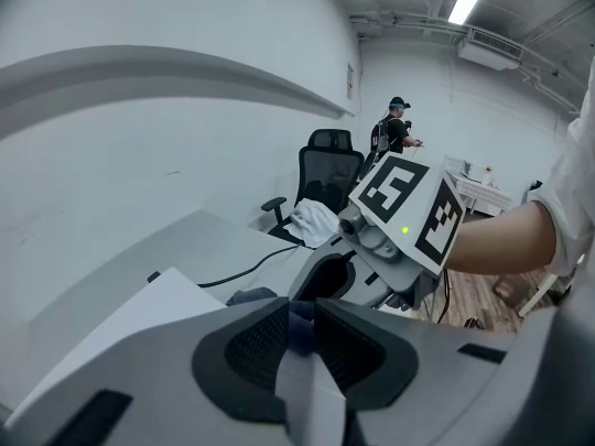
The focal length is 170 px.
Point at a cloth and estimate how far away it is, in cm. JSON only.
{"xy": [315, 223], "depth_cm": 116.0}
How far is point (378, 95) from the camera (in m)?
2.46
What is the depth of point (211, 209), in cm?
87.8
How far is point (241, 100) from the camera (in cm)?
84.4
